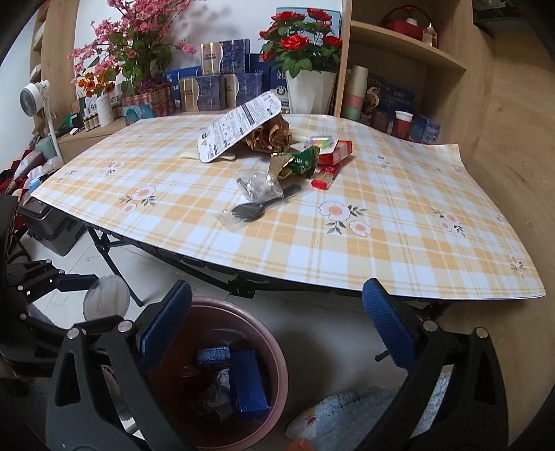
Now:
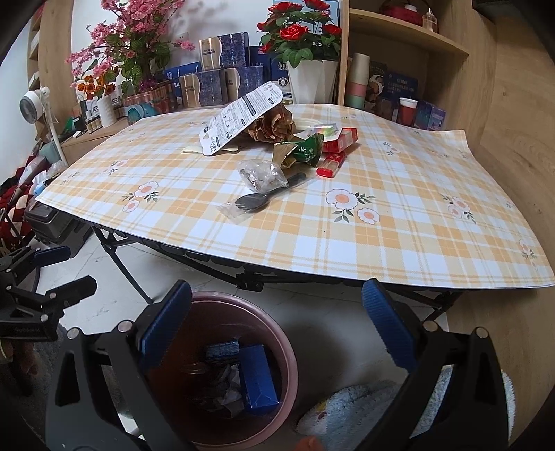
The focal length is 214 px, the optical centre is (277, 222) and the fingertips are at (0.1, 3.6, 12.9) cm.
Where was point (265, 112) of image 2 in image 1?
[263, 122]
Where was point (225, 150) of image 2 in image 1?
[223, 157]
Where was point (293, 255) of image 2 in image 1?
[286, 264]
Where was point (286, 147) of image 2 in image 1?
[283, 159]
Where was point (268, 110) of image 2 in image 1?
[267, 120]
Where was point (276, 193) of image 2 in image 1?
[272, 203]
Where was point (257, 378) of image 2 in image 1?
[248, 383]
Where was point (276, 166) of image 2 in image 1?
[272, 176]
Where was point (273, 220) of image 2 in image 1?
[268, 230]
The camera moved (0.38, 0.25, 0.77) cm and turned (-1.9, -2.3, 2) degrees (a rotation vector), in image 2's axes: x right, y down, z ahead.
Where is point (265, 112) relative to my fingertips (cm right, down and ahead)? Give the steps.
Same point in image 1: (263, 122)
Lens distortion: small
Without the rotation = (263, 122) rotated by (1.9, 2.3, -2) degrees = (268, 114)
Shift in x = 268 - 265 = 3 px, too small to triangulate
Depth by eye ≈ 29.4 cm
Right of the camera ≈ -1.9 cm
Down from the camera ≈ -16.7 cm
From the fingertips = (right, down, depth) - fingertips = (-1.9, -16.7, 29.4) - (0.1, 3.6, 12.9) = (-2.0, -20.3, 16.5) cm
Would the fingertips close on that exact spot? no
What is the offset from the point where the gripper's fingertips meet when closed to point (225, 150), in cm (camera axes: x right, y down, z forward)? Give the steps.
Same point in image 1: (223, 157)
Lens distortion: small
Without the rotation = (223, 157) rotated by (1.9, 2.3, -2) degrees = (229, 152)
Shift in x = 229 - 225 = 4 px, too small to triangulate
Depth by eye ≈ 33.2 cm
Right of the camera ≈ -8.6 cm
Down from the camera ≈ -12.0 cm
From the fingertips = (right, down, depth) - fingertips = (-8.6, -12.0, 33.2) - (0.1, 3.6, 12.9) = (-8.7, -15.6, 20.3) cm
Would the fingertips close on that exact spot? no
